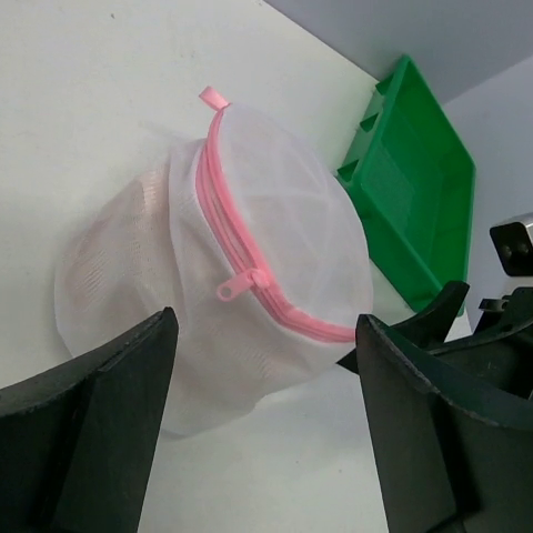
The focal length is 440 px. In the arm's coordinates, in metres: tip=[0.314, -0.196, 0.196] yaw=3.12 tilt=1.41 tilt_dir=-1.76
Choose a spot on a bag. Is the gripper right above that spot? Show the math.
Bag: pixel (241, 235)
Going straight down, the gripper lands at: (61, 388)
Error right in the image ~ 0.010 m
Error up in the image ~ 0.050 m
Image right, in the arm's axes = (cos(yaw), sin(yaw)) = (cos(3.12), sin(3.12)) = (-1.000, 0.022)
Image up, in the arm's axes = (-sin(yaw), cos(yaw)) = (-0.022, -1.000)
Move = error right * image right + error up * image up = 0.010 * (-1.000, 0.022) + 0.050 * (-0.022, -1.000) = (-0.011, -0.050) m
Target = tip + move = (0.314, -0.196) + (-0.011, -0.050) = (0.303, -0.246) m
Distance to move = sqrt((-0.011)**2 + (-0.050)**2) = 0.051 m
Lined up (within 0.02 m)? 0.051 >= 0.02, so no
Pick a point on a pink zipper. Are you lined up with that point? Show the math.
Pink zipper: pixel (253, 277)
Going straight down, the gripper lands at: (61, 388)
Error right in the image ~ 0.019 m
Error up in the image ~ 0.032 m
Image right, in the arm's axes = (cos(yaw), sin(yaw)) = (cos(3.12), sin(3.12)) = (-1.000, 0.022)
Image up, in the arm's axes = (-sin(yaw), cos(yaw)) = (-0.022, -1.000)
Move = error right * image right + error up * image up = 0.019 * (-1.000, 0.022) + 0.032 * (-0.022, -1.000) = (-0.020, -0.032) m
Target = tip + move = (0.314, -0.196) + (-0.020, -0.032) = (0.294, -0.228) m
Distance to move = sqrt((-0.020)**2 + (-0.032)**2) = 0.038 m
Lined up (within 0.02 m)? 0.038 >= 0.02, so no
